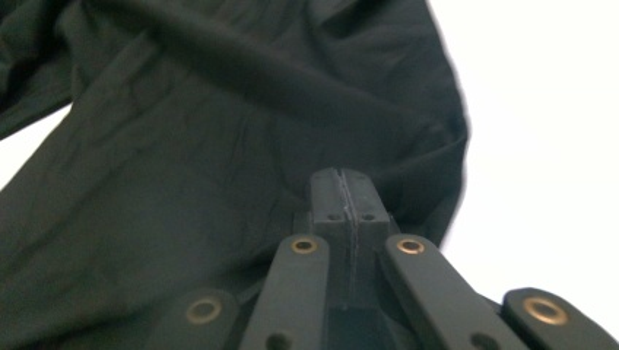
[request] distance from camera to point 25,234?
[reply] Approximately 12.6 centimeters
[request] Point 221,136 closer than 24 centimeters to the lens? Yes or no?
[reply] Yes
[request] Which has the larger distance to the camera, point 295,40 or point 574,260?
[reply] Point 295,40
[request] does point 282,78 sit closer to the lens than point 320,285 does
Yes or no?
[reply] No
[request] How distant is point 574,260 from point 25,234?
[reply] Approximately 21.1 centimeters
[request] Looking at this photo, what's the depth of point 259,146?
[reply] Approximately 15.2 centimeters
[request] Estimate the true distance between point 282,78 and point 259,146.
[reply] Approximately 4.3 centimeters
[request] Estimate, in the real 3D scene, the distance from point 221,136 to point 320,285.
[reply] Approximately 11.7 centimeters
